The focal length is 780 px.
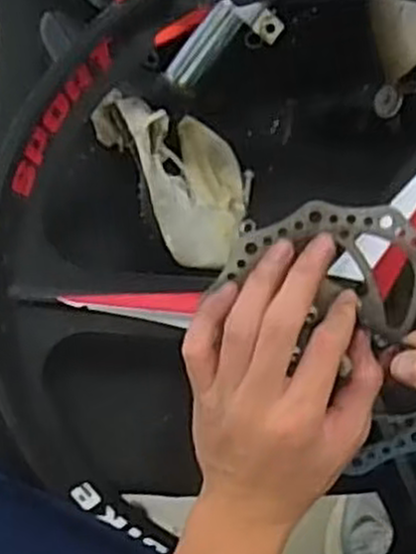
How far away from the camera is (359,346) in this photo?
0.396 meters

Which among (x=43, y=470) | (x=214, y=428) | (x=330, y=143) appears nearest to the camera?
(x=214, y=428)

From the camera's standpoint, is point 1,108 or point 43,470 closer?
point 43,470

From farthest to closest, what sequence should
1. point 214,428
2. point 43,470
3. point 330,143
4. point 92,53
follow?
point 330,143, point 43,470, point 92,53, point 214,428

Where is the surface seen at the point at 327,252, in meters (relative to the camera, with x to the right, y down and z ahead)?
(0.059, -0.011, 0.385)

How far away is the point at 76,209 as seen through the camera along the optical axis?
0.574m

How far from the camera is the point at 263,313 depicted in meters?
0.376

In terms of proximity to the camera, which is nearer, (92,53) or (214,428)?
(214,428)

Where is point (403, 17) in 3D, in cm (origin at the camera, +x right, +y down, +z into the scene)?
(12.1, -15.7, 49.6)

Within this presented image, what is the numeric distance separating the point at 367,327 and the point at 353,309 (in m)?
0.012

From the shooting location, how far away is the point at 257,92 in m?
0.577

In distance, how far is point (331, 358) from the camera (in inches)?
14.91

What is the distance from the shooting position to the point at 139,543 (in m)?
0.504

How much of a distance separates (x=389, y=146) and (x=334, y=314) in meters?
0.208

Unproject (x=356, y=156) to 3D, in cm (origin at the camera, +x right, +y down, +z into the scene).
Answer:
(10.6, -8.4, 56.2)

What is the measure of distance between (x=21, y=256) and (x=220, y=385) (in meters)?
0.157

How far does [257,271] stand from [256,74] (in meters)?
0.235

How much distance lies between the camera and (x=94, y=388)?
1.697 ft

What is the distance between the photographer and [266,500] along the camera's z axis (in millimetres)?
392

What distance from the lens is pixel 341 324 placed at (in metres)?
0.389

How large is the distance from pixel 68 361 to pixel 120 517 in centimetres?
10.9

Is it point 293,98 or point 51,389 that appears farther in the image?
point 293,98

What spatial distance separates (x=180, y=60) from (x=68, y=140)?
3.83 inches
